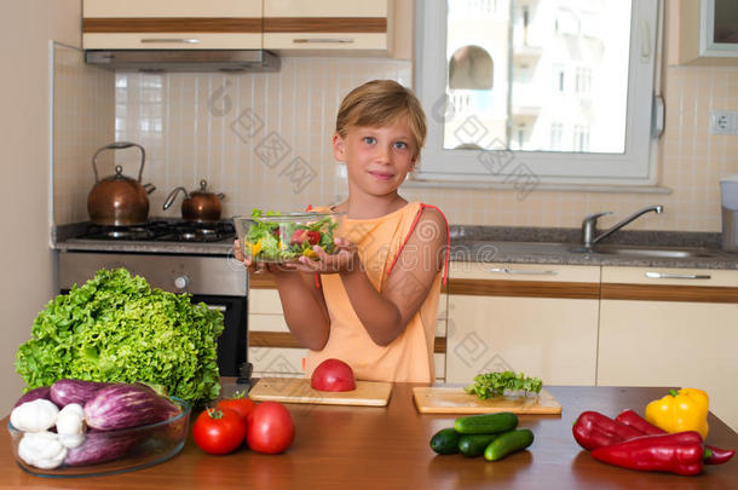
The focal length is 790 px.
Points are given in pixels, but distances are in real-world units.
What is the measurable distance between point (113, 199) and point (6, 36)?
0.72 meters

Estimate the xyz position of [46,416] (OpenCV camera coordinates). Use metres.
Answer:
(-0.42, 0.22, 1.02)

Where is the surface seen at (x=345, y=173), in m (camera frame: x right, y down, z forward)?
(-0.11, -0.32, 3.50)

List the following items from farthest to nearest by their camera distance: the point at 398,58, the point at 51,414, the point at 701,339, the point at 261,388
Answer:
the point at 398,58
the point at 701,339
the point at 261,388
the point at 51,414

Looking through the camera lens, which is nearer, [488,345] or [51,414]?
[51,414]

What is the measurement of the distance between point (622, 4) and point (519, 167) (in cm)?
83

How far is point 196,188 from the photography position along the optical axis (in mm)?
3578

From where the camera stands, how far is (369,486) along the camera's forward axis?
3.41ft

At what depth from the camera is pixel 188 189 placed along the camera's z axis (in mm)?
3590

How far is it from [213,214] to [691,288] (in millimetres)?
1920

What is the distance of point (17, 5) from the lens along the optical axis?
9.11 feet

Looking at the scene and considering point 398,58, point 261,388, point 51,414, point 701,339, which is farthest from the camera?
point 398,58

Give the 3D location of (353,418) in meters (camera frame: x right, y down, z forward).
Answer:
(-0.03, 0.29, 1.33)

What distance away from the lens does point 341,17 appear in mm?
3105

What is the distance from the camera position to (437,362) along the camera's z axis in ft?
9.70

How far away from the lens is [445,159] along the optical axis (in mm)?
3521

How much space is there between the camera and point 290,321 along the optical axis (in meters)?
1.64

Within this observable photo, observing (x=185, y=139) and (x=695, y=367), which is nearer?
(x=695, y=367)

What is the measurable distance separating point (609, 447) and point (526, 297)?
1774 millimetres

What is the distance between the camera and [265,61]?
319 centimetres

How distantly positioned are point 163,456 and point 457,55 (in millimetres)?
2733

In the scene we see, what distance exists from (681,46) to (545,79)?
0.57 meters

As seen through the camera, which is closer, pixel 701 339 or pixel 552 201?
pixel 701 339
